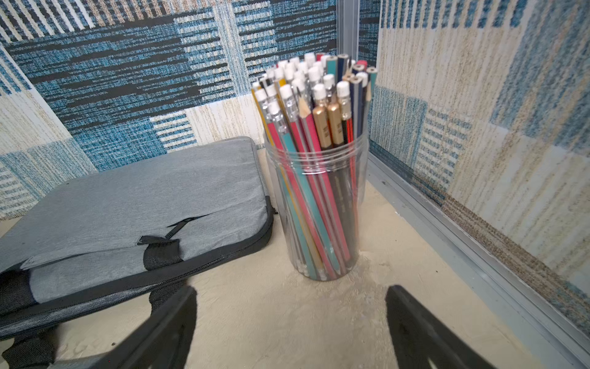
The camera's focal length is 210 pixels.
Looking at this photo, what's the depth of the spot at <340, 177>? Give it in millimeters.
About 153 mm
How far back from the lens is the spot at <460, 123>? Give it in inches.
About 10.3 in
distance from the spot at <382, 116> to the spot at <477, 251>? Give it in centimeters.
About 25.5 cm
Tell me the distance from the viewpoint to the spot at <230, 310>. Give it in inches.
About 8.4 in
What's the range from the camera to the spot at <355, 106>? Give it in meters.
About 0.125 m
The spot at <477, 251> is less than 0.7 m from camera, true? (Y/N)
Y
